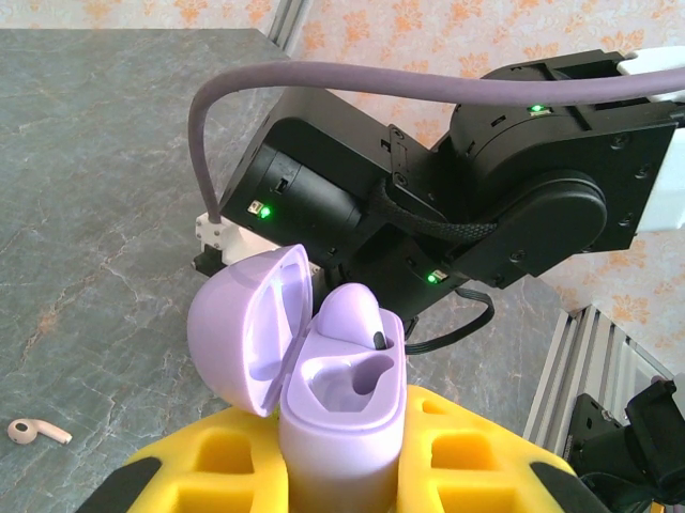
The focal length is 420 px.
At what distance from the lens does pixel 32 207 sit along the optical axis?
1.125ft

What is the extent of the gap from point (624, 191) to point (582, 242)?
23 millimetres

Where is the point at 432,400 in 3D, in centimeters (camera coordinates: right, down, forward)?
(1.8, 2.7, 8.0)

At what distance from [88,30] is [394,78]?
0.57 m

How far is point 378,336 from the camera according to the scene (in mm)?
82

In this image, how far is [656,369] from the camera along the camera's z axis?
0.64 metres

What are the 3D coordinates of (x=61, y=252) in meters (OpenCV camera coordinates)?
(-0.218, -0.004, 0.330)

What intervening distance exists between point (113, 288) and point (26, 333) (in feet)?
0.21

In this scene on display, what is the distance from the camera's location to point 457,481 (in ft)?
0.19

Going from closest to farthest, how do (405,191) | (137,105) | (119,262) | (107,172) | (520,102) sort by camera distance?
(520,102), (405,191), (119,262), (107,172), (137,105)

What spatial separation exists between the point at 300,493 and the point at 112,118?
48.9 cm

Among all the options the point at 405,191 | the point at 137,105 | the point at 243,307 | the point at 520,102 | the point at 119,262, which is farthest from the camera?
the point at 137,105

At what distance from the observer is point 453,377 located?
43.9 cm

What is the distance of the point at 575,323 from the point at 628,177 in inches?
22.30

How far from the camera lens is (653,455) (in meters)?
0.36

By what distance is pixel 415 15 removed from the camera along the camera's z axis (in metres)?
0.66

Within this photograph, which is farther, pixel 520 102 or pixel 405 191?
pixel 405 191

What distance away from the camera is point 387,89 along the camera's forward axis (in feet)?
0.41

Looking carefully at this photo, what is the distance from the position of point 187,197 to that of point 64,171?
0.11 metres

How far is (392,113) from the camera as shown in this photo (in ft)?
2.45

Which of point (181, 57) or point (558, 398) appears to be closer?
point (558, 398)

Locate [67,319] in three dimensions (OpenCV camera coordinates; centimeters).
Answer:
(-19.5, 4.5, 30.2)

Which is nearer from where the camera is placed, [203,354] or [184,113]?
[203,354]
